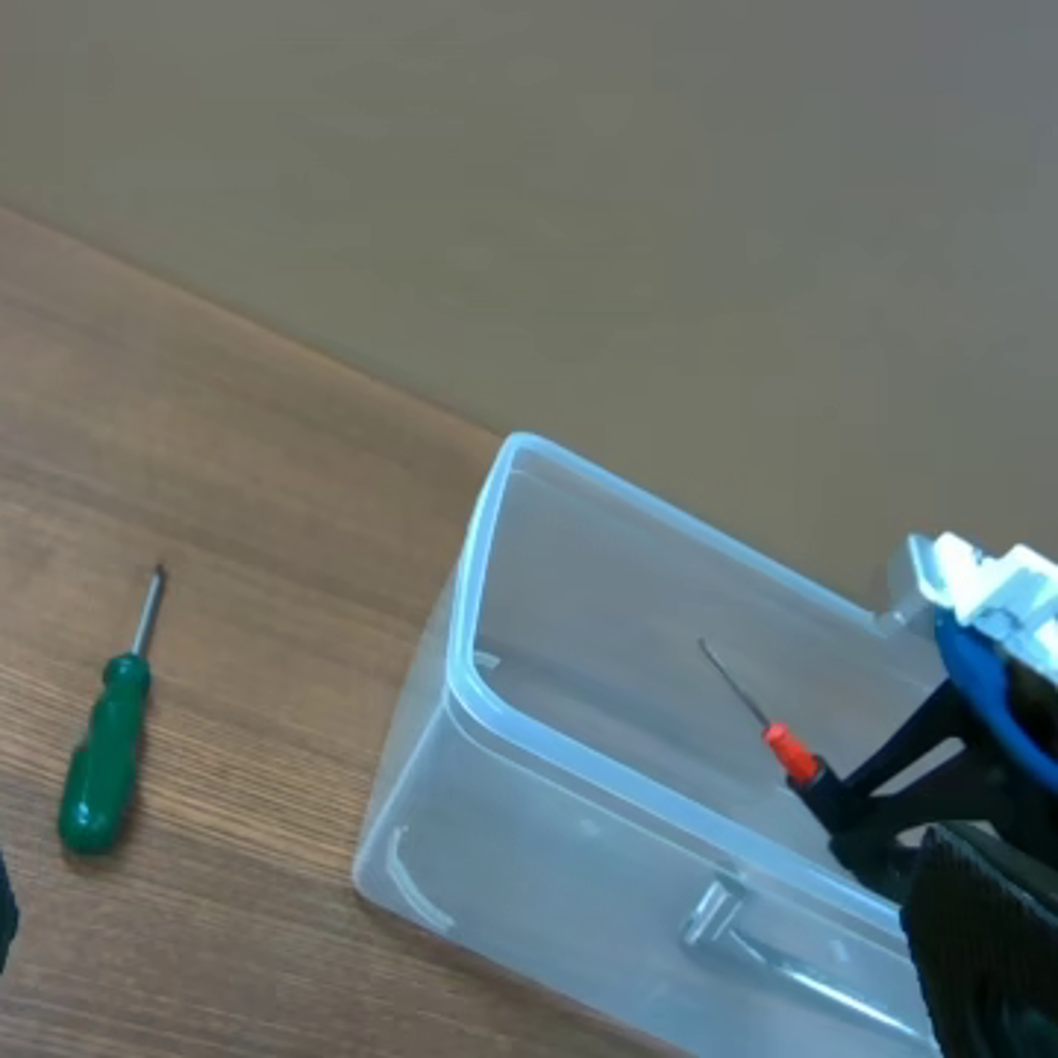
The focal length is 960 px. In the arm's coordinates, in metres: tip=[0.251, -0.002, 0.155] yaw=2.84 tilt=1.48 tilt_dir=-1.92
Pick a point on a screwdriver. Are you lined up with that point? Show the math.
Screwdriver: pixel (101, 777)
Where the gripper would land if it went straight down: below the picture
Offset right in the picture ~ -0.036 m
Offset up in the picture ~ 0.130 m
Picture right, in the arm's axes = (cos(yaw), sin(yaw)) = (cos(2.84), sin(2.84)) = (-0.955, 0.297)
Picture up, in the arm's axes = (-sin(yaw), cos(yaw)) = (-0.297, -0.955)
Move = offset right * picture right + offset up * picture up = -0.036 * (-0.955, 0.297) + 0.130 * (-0.297, -0.955) = (-0.004, -0.135) m
Goal = tip + move = (0.251, -0.002) + (-0.004, -0.135) = (0.247, -0.137) m
Length of the move = sqrt((-0.004)**2 + (-0.135)**2) = 0.135 m
Lined up (within 0.02 m)? 0.135 >= 0.02, so no
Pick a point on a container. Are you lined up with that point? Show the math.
Container: pixel (592, 839)
Where the gripper would land if it went straight down: below the picture
Offset right in the picture ~ 0.092 m
Offset up in the picture ~ 0.118 m
Picture right, in the arm's axes = (cos(yaw), sin(yaw)) = (cos(2.84), sin(2.84)) = (-0.955, 0.297)
Picture up, in the arm's axes = (-sin(yaw), cos(yaw)) = (-0.297, -0.955)
Move = offset right * picture right + offset up * picture up = 0.092 * (-0.955, 0.297) + 0.118 * (-0.297, -0.955) = (-0.123, -0.085) m
Goal = tip + move = (0.251, -0.002) + (-0.123, -0.085) = (0.128, -0.087) m
Length of the move = sqrt((-0.123)**2 + (-0.085)**2) = 0.150 m
Lined up (within 0.02 m)? 0.150 >= 0.02, so no
